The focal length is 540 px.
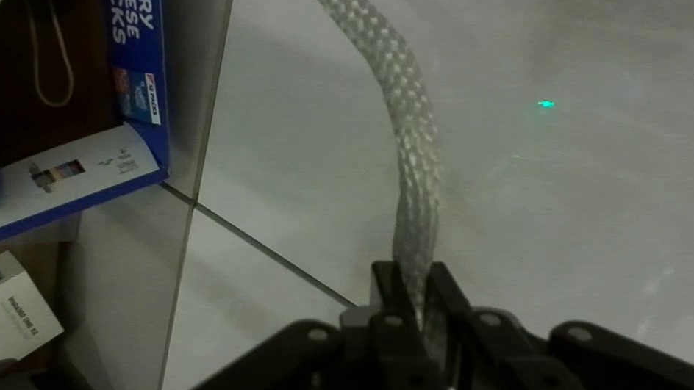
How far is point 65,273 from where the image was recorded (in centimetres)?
73.5

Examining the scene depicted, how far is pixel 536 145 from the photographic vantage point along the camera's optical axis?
12.45 inches

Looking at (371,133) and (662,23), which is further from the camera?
(371,133)

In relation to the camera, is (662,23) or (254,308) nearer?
(662,23)

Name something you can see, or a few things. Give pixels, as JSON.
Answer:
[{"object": "thick white rope", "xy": [417, 133]}]

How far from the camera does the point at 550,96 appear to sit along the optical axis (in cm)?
31.0

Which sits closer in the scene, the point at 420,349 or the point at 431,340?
the point at 420,349

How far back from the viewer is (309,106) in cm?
42.8

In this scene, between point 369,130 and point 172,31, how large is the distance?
0.871ft

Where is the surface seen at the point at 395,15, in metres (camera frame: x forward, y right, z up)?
(0.371, 0.032, 0.120)

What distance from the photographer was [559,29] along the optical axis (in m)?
0.306

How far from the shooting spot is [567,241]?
30.9 cm

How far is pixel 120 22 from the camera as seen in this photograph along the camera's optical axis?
0.469m

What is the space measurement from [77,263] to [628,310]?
0.660 metres

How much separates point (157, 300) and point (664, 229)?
0.493 m

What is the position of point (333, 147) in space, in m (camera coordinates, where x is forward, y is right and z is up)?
(0.415, -0.011, 0.036)

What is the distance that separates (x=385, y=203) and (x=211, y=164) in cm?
20.5

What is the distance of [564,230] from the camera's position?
310mm
